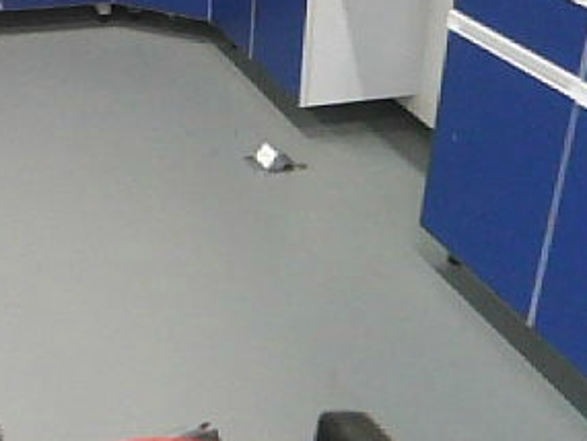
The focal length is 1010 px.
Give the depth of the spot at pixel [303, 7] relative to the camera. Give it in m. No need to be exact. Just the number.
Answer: 2.67
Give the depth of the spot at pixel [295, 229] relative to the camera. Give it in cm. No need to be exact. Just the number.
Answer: 231
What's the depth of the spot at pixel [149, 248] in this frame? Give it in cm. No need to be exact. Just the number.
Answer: 219
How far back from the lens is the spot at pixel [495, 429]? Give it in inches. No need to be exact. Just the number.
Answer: 68
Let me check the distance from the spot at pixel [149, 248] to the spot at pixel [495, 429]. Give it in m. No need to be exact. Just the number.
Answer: 0.84
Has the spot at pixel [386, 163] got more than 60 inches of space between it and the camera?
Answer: yes
